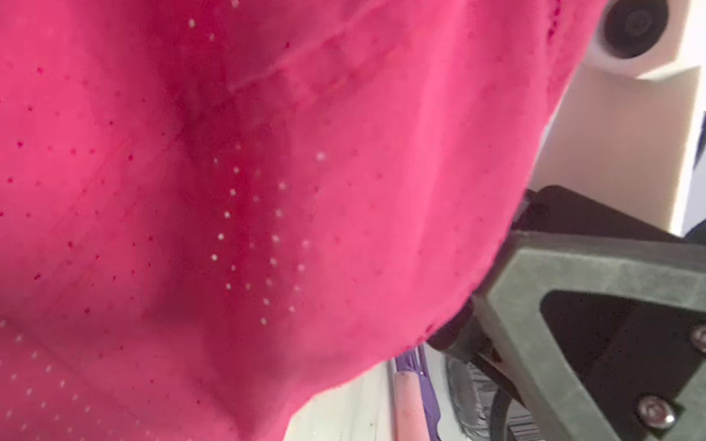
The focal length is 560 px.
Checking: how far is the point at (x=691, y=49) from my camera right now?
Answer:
21.2 cm
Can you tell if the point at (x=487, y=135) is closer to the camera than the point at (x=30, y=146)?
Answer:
No
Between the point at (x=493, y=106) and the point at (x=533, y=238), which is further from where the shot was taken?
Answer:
The point at (x=533, y=238)
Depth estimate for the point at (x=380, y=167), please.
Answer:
7.8 cm
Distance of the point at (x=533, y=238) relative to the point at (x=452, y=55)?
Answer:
7.6 cm
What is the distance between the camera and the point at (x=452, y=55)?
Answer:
8.2 cm
